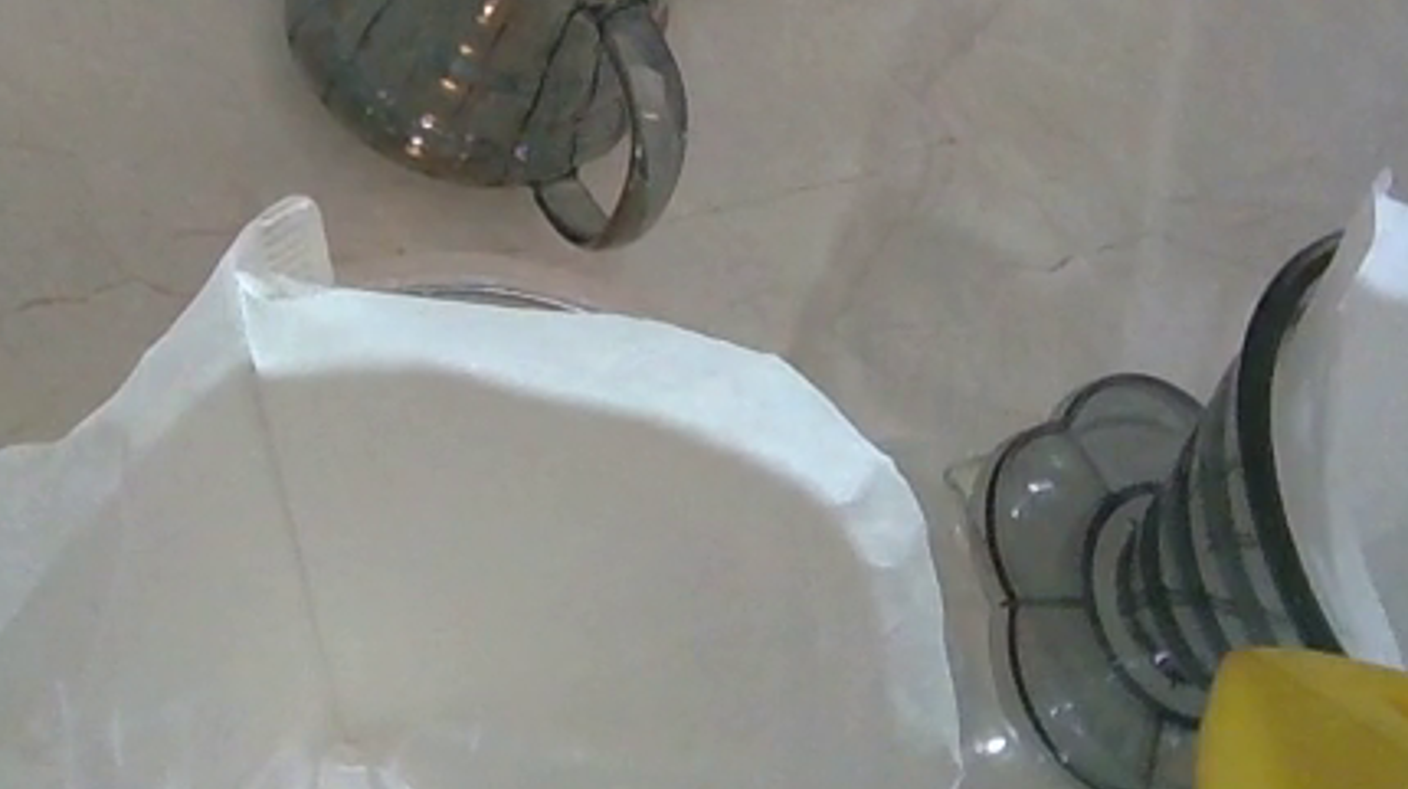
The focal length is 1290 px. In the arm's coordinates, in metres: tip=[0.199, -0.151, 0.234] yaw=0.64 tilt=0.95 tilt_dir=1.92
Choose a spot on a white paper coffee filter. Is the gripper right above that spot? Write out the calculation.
White paper coffee filter: pixel (450, 656)
Going straight down, the gripper lands at: (286, 777)
Error right in the image ≈ 0.023 m
Error up in the image ≈ 0.018 m
Image right, in the arm's axes = (cos(yaw), sin(yaw)) = (cos(0.64), sin(0.64)) = (0.802, 0.597)
Image up, in the arm's axes = (-sin(yaw), cos(yaw)) = (-0.597, 0.802)
Move = error right · image right + error up · image up = 0.023 · (0.802, 0.597) + 0.018 · (-0.597, 0.802) = (0.008, 0.028) m
Target = tip + move = (0.199, -0.151) + (0.008, 0.028) = (0.207, -0.123) m
Length of the move = √(0.008² + 0.028²) = 0.029 m
Lined up (within 0.02 m)? 0.029 ≥ 0.02, so no
